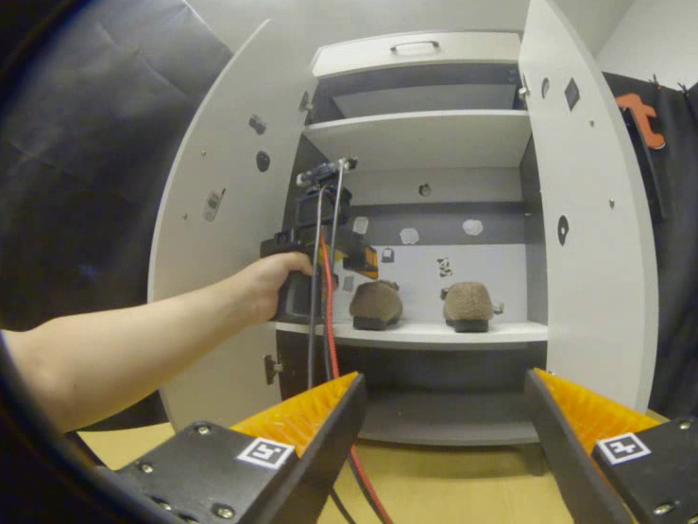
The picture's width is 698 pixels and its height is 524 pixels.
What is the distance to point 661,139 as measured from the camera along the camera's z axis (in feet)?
1.675

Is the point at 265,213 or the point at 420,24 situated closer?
the point at 265,213

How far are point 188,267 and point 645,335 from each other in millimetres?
474

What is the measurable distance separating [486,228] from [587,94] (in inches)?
20.94

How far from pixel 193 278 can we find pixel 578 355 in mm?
479

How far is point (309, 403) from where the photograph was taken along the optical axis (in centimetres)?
12.1

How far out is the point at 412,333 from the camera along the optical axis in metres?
0.475

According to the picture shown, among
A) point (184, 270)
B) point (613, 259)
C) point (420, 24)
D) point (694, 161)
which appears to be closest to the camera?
point (613, 259)

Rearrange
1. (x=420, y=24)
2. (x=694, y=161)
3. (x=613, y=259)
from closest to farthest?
(x=613, y=259) → (x=694, y=161) → (x=420, y=24)

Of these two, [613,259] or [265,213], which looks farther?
[265,213]

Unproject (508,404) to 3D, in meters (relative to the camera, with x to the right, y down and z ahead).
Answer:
(0.284, 0.323, 0.467)

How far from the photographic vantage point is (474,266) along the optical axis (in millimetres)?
693

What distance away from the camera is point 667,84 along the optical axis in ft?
1.772

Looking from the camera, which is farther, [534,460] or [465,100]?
[465,100]

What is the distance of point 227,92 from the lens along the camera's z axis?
0.368m

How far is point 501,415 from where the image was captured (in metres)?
0.424

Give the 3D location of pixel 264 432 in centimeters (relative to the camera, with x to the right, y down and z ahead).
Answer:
(-3.7, 7.1, 9.5)

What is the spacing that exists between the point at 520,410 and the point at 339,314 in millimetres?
519

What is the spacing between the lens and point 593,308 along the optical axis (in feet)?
0.716

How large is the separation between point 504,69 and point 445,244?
1.690ft

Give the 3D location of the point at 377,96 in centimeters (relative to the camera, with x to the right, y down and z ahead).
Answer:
(4.3, -48.5, 68.5)

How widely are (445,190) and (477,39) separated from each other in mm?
467

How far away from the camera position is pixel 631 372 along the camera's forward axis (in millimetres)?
136
